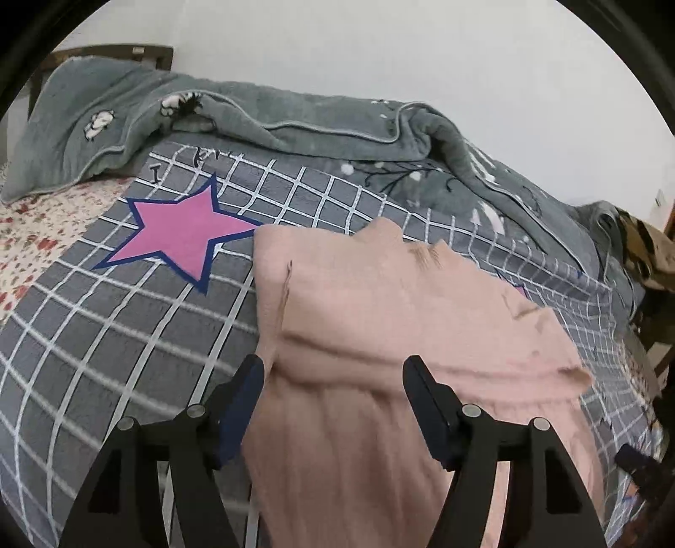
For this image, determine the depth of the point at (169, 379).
12.2 centimetres.

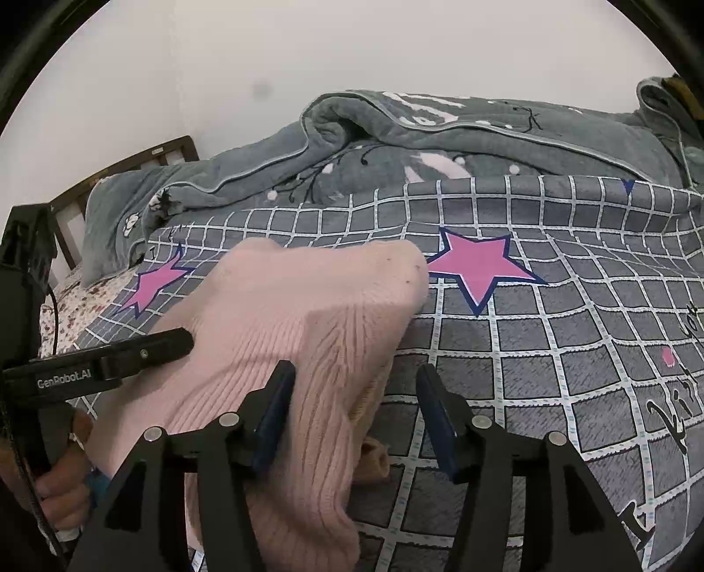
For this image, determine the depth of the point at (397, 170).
33.5 centimetres.

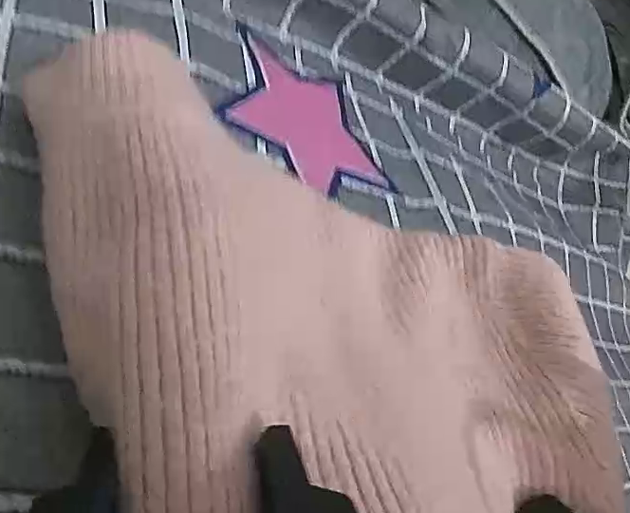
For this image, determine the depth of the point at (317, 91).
33.6 centimetres.

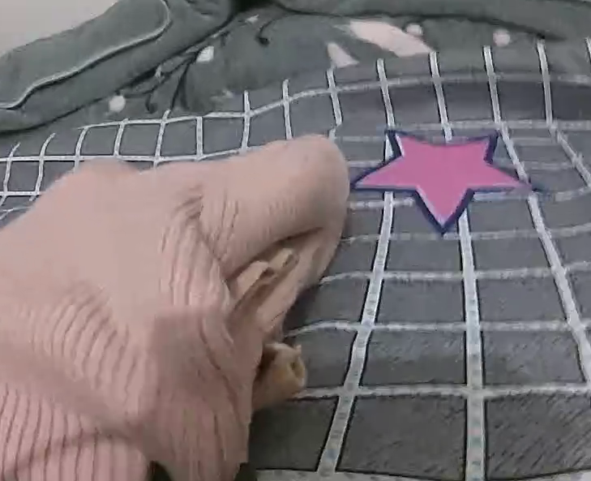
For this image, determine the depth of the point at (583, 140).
31.5 centimetres.

